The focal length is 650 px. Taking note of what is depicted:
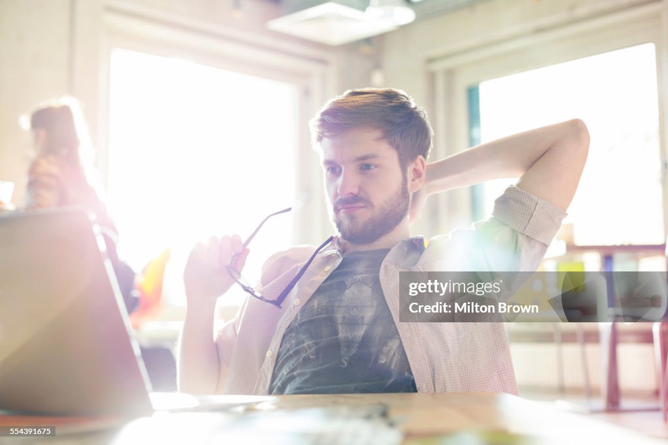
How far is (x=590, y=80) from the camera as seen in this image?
4.02 m

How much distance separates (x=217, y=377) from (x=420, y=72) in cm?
388

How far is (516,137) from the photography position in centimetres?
135

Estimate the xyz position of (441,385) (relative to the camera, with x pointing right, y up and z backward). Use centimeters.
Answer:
(17, -26, -104)

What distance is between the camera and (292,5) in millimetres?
3871

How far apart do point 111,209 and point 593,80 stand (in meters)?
3.00

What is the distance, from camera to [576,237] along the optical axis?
13.1 feet

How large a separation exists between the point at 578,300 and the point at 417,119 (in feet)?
4.31

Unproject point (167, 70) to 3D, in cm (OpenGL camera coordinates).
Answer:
(-108, 98, -421)

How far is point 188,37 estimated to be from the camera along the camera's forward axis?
13.7 feet

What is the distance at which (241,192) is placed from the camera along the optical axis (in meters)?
4.52

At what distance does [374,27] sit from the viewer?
370 centimetres

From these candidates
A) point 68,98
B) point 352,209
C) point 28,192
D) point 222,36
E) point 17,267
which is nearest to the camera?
point 17,267

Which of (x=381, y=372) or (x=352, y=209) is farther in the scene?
(x=352, y=209)

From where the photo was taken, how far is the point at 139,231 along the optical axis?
3908mm

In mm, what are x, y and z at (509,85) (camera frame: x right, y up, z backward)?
(1202, 939, -4461)

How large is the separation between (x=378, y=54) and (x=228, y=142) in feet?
4.69

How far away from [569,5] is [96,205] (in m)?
3.01

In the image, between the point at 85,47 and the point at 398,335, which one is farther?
the point at 85,47

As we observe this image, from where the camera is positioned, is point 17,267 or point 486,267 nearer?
point 17,267

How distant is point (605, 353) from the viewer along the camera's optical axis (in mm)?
3355

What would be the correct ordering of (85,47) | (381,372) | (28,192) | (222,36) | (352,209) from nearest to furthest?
(381,372) → (352,209) → (28,192) → (85,47) → (222,36)

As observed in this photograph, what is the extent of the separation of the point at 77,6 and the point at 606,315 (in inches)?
124
